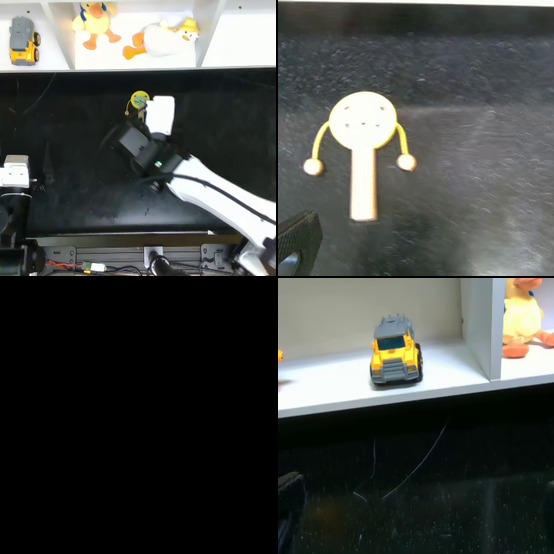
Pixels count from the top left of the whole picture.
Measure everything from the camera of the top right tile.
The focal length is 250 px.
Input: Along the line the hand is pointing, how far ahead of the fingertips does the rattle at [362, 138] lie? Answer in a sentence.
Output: The approach depth from the fingertips to the rattle at [362, 138] is about 97 mm.
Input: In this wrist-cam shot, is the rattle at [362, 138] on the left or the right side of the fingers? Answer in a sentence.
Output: Relative to the end effector, the rattle at [362, 138] falls on the left.
